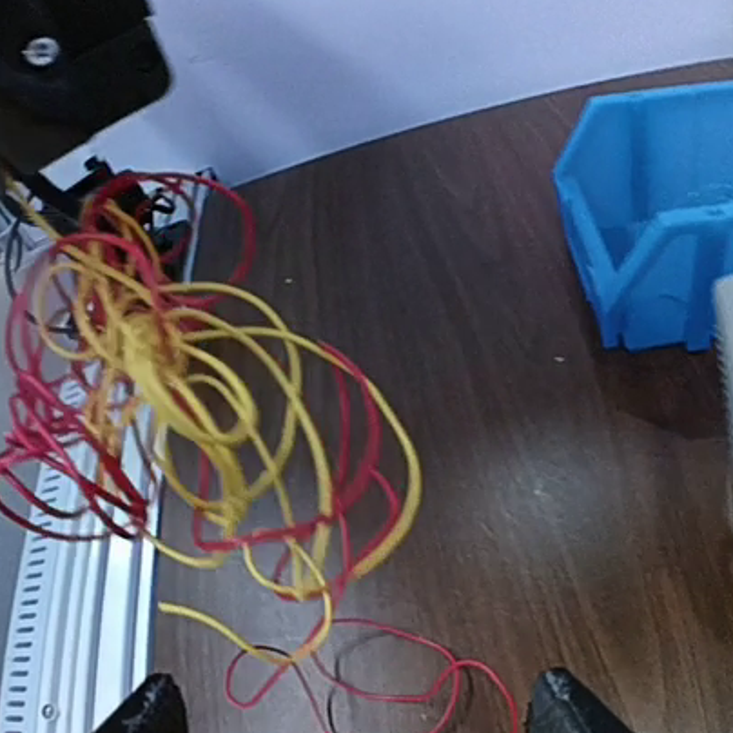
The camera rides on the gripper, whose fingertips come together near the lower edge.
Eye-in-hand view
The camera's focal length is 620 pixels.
Query: What's the fingertip-to-target distance if the target is the blue bin at (668, 175) in centimetres? Round it.
Result: 44cm
